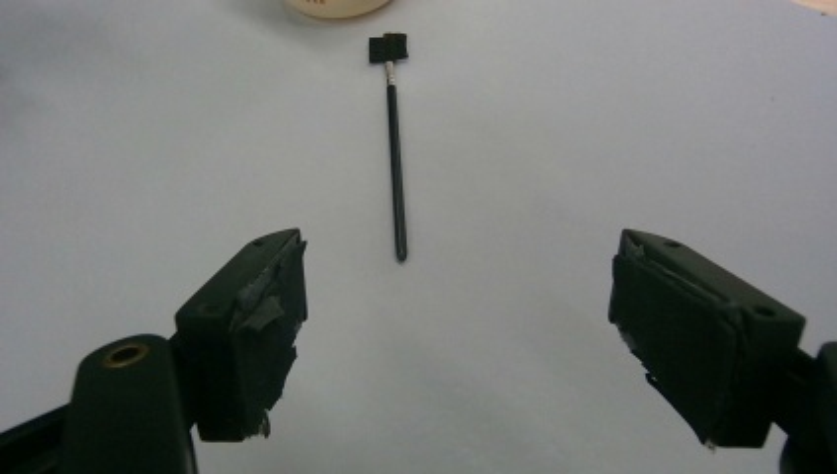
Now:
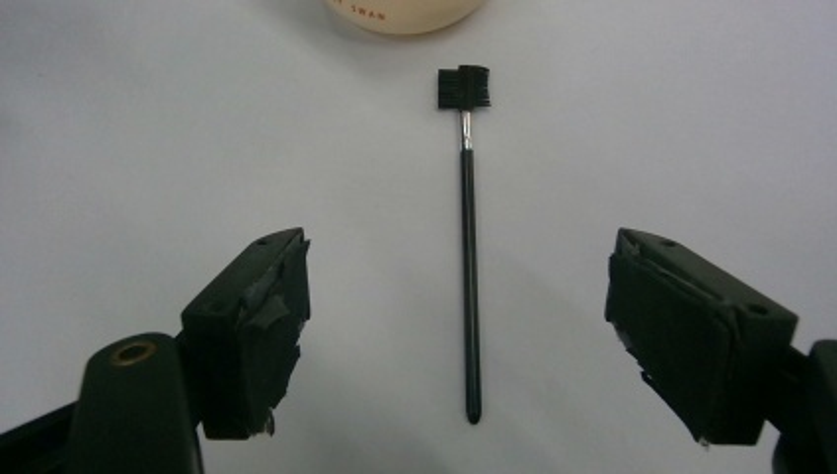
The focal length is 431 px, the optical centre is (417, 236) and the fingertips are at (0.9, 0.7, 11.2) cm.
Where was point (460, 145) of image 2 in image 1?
[386, 85]
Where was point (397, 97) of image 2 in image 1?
[337, 62]
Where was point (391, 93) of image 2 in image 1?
[333, 58]
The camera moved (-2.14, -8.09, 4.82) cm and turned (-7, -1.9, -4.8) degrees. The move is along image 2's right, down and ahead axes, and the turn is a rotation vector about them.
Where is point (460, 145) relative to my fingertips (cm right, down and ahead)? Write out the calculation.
In image 1: (386, 85)
Lens distortion: small
Corrected for the turn = (386, 85) rotated by (7, 1.9, 4.8) degrees = (415, 22)
Disparity in y = 22 - 145 = -123 px
Pixels from centre = 22 - 236 = -214 px
Depth = (focal length * move down - pixels from centre * move ahead) / disparity = (431 * (-8.09) - (-214) * 4.82) / (-123) = (-3486.79 - (-1031.48)) / (-123) = -2455.31 / (-123) = 20.0 cm
Right of the camera = (x - centre x) * depth / focal length = (460 - 417) * 20.0 / 431 = 2.0 cm
Down from the camera = (y - centre y) * depth / focal length = (145 - 236) * 20.0 / 431 = -4.2 cm
From the fingertips = (right, down, depth) - fingertips = (2.0, -4.2, 20.0) - (0.9, 0.7, 11.2) = (1.1, -4.9, 8.8) cm
Between the fingers? no
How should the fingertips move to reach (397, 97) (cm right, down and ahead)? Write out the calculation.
In image 1: (337, 62)
Lens distortion: small
Corrected for the turn = (337, 62) rotated by (7, 1.9, 4.8) degrees = (365, -8)
Disparity in y = -8 - 97 = -105 px
Pixels from centre = -8 - 236 = -244 px
Depth = (focal length * move down - pixels from centre * move ahead) / disparity = (431 * (-8.09) - (-244) * 4.82) / (-105) = (-3486.79 - (-1176.08)) / (-105) = -2310.71 / (-105) = 22.0 cm
Right of the camera = (x - centre x) * depth / focal length = (397 - 417) * 22.0 / 431 = -1.0 cm
Down from the camera = (y - centre y) * depth / focal length = (97 - 236) * 22.0 / 431 = -7.1 cm
From the fingertips = (right, down, depth) - fingertips = (-1.0, -7.1, 22.0) - (0.9, 0.7, 11.2) = (-1.9, -7.8, 10.8) cm
Between the fingers? no
